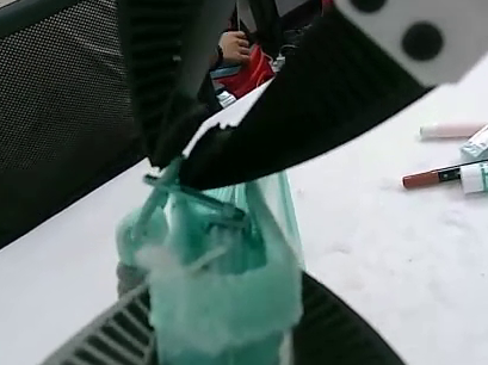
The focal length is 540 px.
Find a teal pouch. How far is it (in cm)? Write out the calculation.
Location: (218, 255)
Endpoints: (152, 310), (301, 310)
Apparent size = 301 − 152 = 149 px
True size ≈ 2.9 cm
Distance from the camera = focal length × true size / apparent size = 540 × 2.9 / 149 = 10.5 cm
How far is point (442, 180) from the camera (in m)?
0.40
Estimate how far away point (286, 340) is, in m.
0.10
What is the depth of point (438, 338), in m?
0.30
